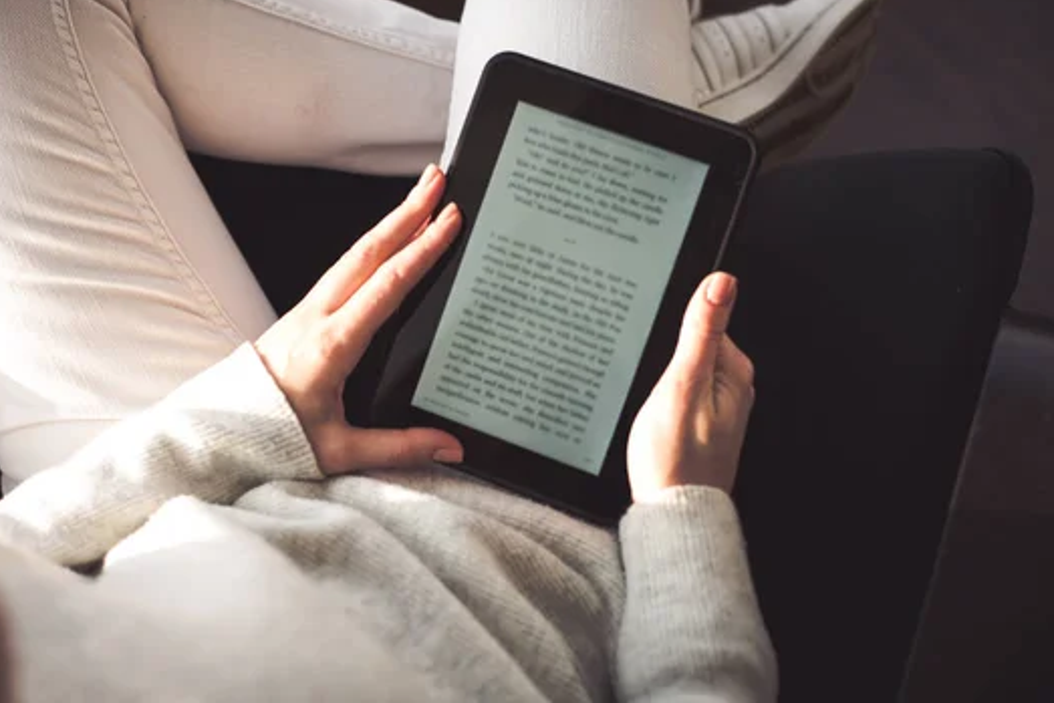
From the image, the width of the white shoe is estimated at 0.076 metres.
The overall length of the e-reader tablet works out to 0.170 metres.
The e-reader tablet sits 0.695 metres from the camera.
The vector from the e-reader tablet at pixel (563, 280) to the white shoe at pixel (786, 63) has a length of 0.290 metres.
